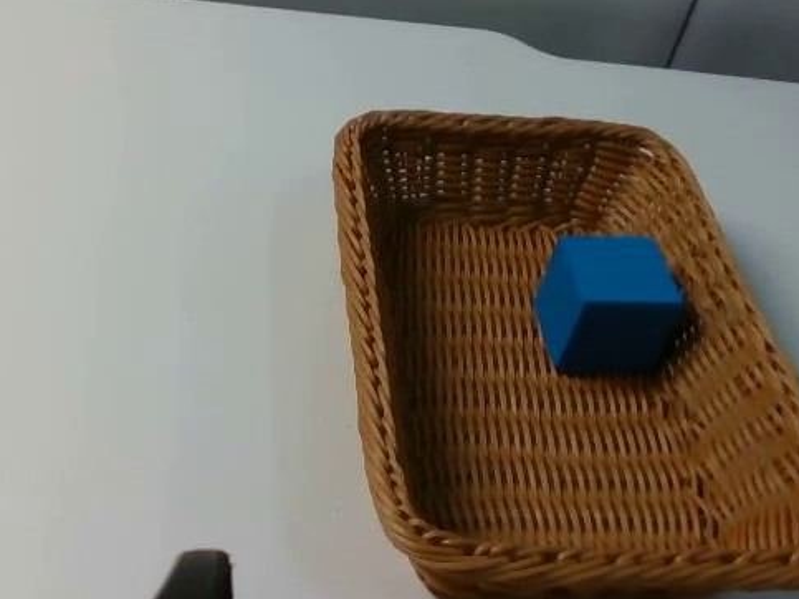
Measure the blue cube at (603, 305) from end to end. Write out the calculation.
Real size ≈ 7.6 cm
Edges: (536, 305), (685, 305)
Size in pixels = 685 - 536 = 149 px
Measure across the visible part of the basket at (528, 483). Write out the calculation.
Real size ≈ 19.9 cm
Edges: (355, 366), (772, 338)
Size in pixels = √((772 - 355)² + (366 - 338)²) = 418 px
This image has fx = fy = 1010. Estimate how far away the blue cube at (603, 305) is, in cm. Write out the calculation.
Depth = focal length × real size / size in pixels = 1010 × 7.6 / 149 = 51.5 cm
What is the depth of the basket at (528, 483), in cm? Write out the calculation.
Depth = focal length × real size / size in pixels = 1010 × 19.9 / 418 = 48.1 cm
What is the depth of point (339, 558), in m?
0.454
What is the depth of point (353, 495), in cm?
47.7
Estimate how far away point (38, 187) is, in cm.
60.6
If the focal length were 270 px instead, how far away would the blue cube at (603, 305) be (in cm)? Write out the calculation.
Depth = focal length × real size / size in pixels = 270 × 7.6 / 149 = 13.8 cm
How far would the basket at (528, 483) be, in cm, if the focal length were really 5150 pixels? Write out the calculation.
Depth = focal length × real size / size in pixels = 5150 × 19.9 / 418 = 245.2 cm
